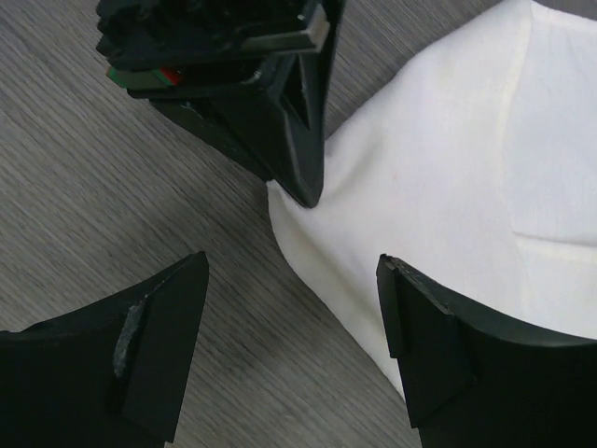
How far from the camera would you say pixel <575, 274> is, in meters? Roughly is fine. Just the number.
0.23
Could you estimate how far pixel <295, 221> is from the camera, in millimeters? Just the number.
194
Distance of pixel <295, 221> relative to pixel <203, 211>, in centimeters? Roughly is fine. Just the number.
5
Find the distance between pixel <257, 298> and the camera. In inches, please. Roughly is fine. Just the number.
7
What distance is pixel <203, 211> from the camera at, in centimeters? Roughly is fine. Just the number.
19
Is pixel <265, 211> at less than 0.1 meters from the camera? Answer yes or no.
no
